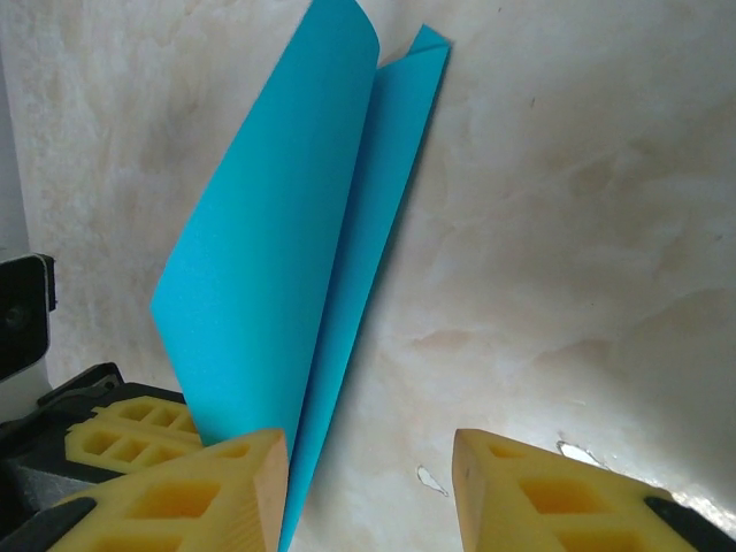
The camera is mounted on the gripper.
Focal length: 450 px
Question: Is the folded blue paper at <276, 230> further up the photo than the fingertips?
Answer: Yes

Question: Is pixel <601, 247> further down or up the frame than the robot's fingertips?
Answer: Up

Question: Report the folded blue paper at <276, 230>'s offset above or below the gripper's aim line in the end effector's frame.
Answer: Up by 3.2 centimeters

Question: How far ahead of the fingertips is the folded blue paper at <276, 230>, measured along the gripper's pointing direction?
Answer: 4.6 centimeters

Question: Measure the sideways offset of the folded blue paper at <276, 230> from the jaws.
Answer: Left by 2.5 centimeters

